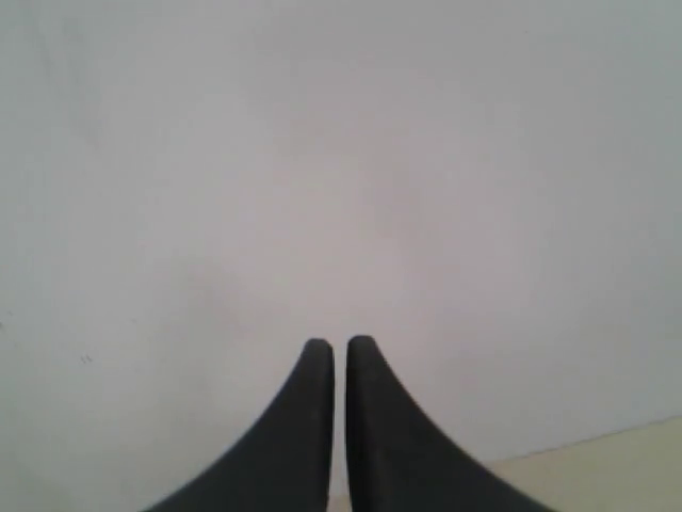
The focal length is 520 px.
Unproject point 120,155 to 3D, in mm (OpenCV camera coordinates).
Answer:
(-277, -99, 672)

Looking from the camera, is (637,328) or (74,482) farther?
(74,482)

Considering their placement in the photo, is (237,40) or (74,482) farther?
(74,482)

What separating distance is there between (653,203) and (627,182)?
39mm

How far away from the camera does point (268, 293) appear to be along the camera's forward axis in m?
0.698

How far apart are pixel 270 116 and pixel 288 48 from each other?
8.2cm

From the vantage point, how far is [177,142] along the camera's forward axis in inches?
25.99

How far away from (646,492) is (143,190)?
2.260 feet

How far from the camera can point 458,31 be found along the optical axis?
59.3cm

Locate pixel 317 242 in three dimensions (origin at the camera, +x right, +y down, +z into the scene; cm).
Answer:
(-2.9, 1.2, 67.4)

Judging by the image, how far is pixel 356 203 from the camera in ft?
2.150

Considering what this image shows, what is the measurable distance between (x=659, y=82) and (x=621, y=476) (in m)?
0.452

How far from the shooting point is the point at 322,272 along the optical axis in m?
0.683

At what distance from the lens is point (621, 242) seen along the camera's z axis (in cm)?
63.0

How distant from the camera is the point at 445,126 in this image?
24.49 inches

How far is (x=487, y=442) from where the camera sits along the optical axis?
713 millimetres

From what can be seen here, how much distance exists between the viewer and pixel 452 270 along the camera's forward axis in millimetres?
661

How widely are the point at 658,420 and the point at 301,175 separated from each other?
0.554 m

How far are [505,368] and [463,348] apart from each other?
0.199ft

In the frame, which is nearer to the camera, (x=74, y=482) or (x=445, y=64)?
(x=445, y=64)

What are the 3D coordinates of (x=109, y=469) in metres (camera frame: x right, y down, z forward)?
(-0.345, 0.355, 0.795)
